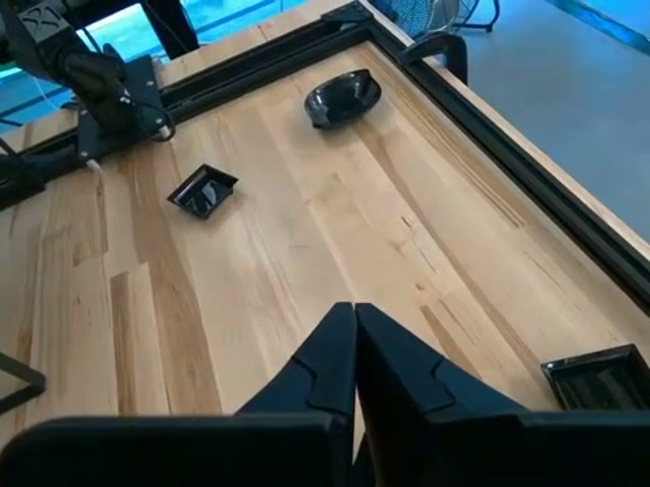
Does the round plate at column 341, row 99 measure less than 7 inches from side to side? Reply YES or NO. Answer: YES
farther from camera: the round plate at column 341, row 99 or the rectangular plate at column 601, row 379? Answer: The round plate
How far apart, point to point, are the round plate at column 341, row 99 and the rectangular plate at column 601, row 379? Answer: 14.9 inches
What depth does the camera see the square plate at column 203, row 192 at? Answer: 19.5 inches
